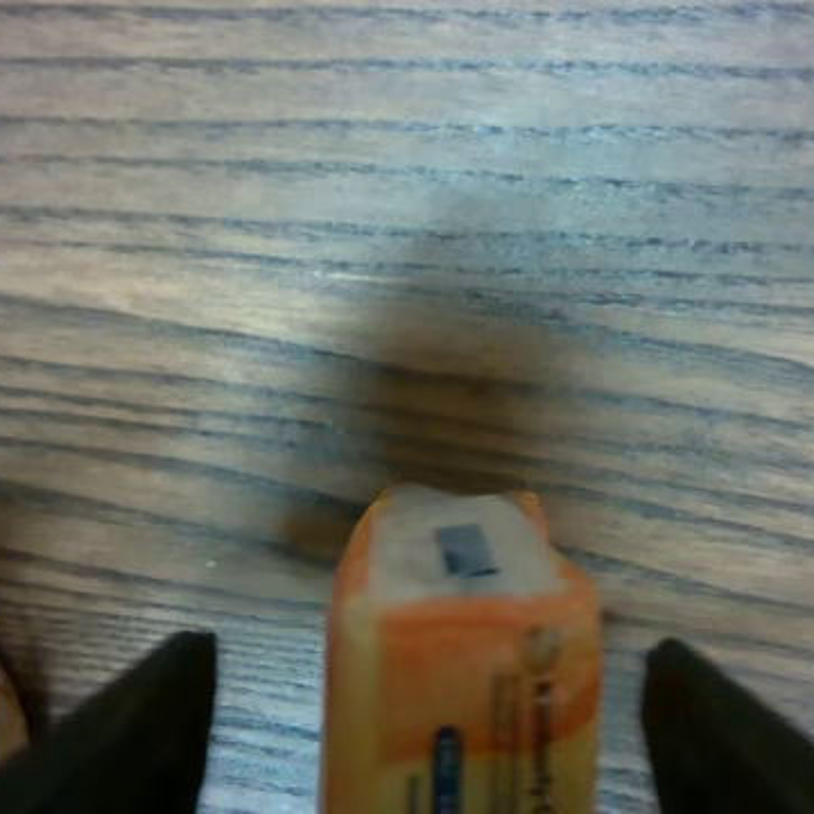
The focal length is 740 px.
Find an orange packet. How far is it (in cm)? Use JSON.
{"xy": [464, 652], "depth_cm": 6.7}
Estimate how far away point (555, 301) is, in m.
0.112
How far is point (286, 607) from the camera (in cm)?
11.8
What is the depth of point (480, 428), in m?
0.114
